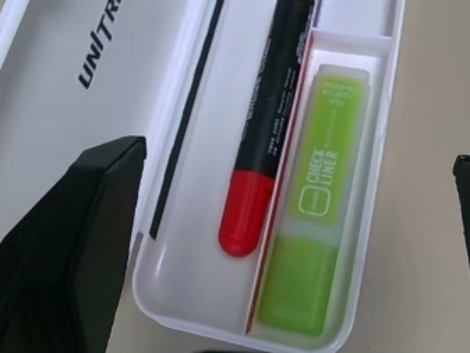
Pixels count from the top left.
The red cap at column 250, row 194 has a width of 16 millimeters.
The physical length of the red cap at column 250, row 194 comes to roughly 35 millimeters.
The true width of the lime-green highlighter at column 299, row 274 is 24 millimeters.
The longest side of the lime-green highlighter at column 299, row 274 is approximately 113 millimeters.
